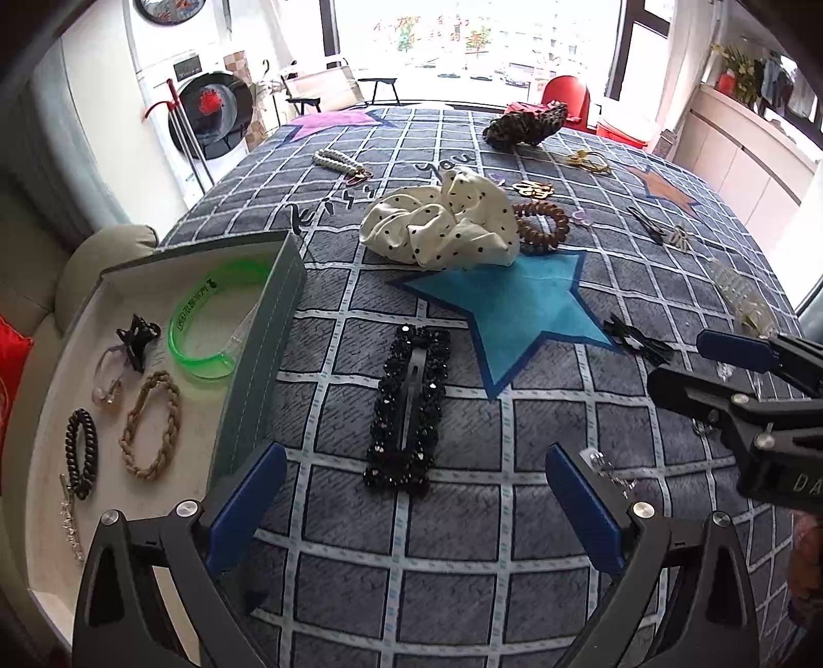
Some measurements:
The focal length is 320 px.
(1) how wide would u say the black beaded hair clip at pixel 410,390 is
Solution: 29 mm
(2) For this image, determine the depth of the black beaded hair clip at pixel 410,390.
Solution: 142 mm
